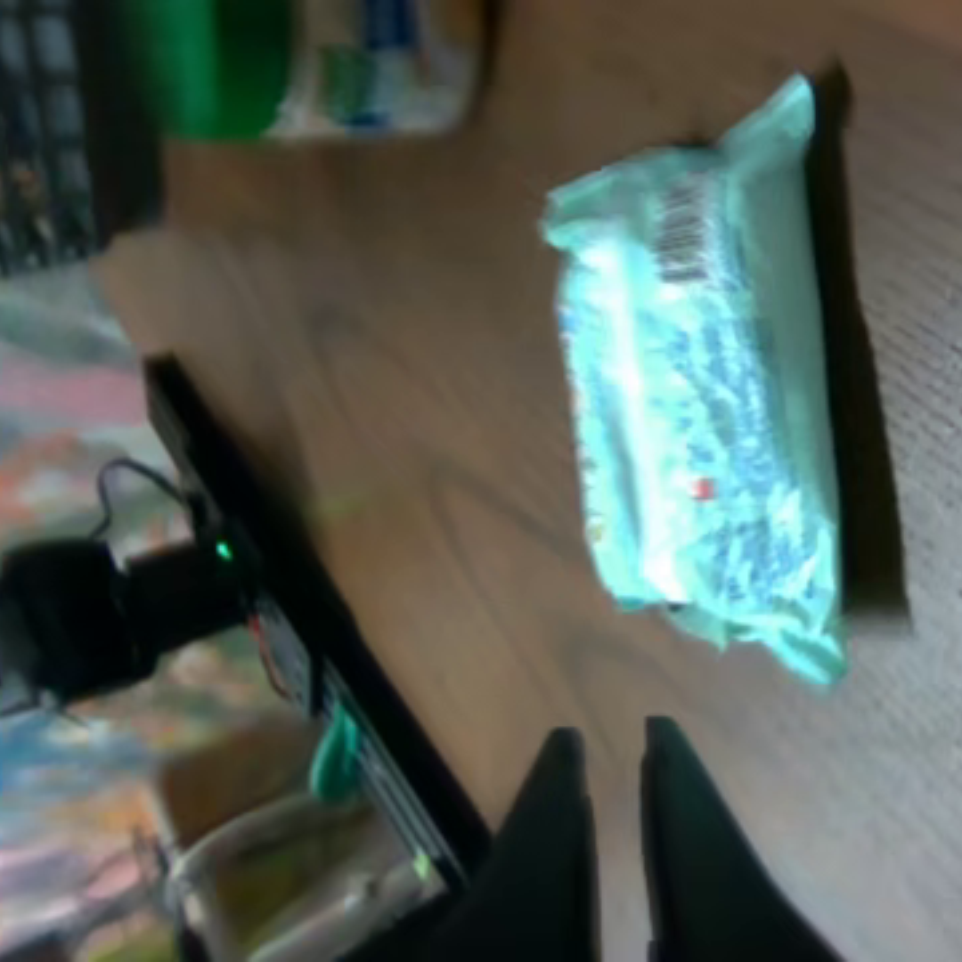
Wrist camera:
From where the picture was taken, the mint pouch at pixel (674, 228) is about 18.6 centimetres away.
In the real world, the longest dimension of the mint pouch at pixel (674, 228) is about 11.9 centimetres.
